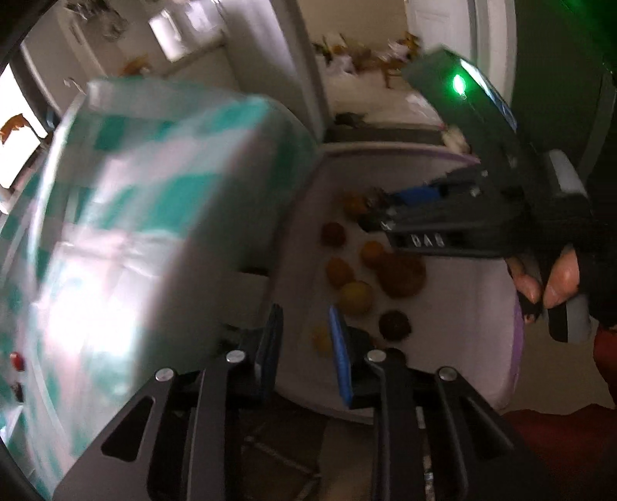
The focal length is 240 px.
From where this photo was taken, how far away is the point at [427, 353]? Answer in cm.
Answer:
25.6 cm.
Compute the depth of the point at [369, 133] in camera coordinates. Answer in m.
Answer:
1.261 m.
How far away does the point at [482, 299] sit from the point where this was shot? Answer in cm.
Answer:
25.7 cm.
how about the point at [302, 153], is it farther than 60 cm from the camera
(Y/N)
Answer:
N.
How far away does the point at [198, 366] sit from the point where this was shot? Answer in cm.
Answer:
13.0 cm.
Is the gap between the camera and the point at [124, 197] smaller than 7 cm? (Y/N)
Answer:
N.
